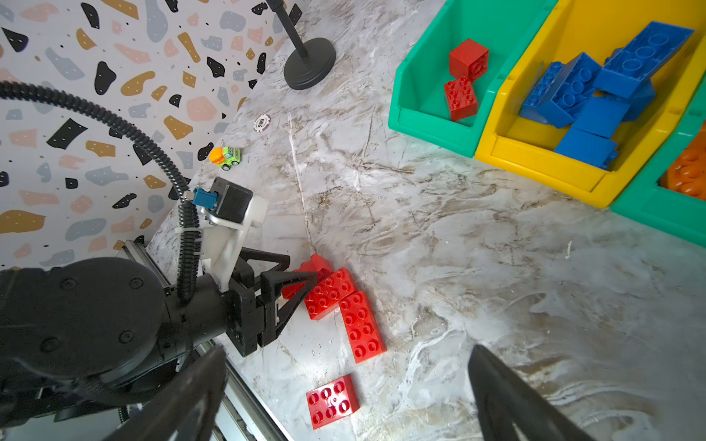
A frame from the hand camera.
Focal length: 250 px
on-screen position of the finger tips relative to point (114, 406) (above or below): Above.
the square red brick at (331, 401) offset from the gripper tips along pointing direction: 8.8 centimeters.
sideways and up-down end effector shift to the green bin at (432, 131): 10.1 centimeters to the right, then 4.3 centimeters up.
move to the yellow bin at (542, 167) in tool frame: 18.6 centimeters to the right, then 2.3 centimeters up, then 17.2 centimeters forward.
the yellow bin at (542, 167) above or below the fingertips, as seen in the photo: Above.
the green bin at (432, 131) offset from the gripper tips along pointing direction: 25.2 centimeters.
